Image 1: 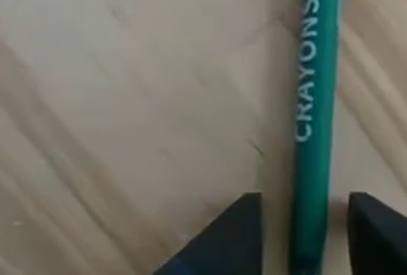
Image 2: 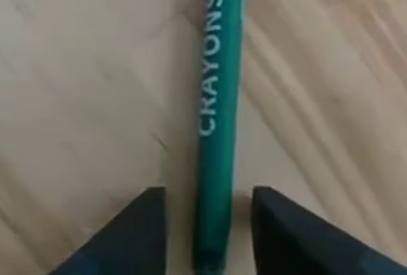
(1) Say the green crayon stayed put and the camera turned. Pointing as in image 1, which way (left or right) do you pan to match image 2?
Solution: right
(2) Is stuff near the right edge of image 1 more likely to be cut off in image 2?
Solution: no
